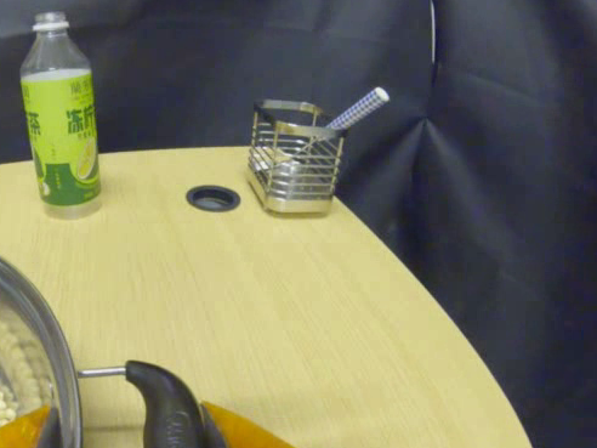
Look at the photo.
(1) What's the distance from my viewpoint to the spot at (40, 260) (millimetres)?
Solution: 258 millimetres.
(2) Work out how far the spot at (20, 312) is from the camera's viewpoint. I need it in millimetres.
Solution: 137 millimetres.
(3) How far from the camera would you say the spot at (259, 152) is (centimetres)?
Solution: 42.1 centimetres.
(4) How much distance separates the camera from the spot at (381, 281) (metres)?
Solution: 0.332 metres.
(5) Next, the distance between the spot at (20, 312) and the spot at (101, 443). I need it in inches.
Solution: 3.5 inches.
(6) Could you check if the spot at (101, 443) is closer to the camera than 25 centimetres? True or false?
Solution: True.
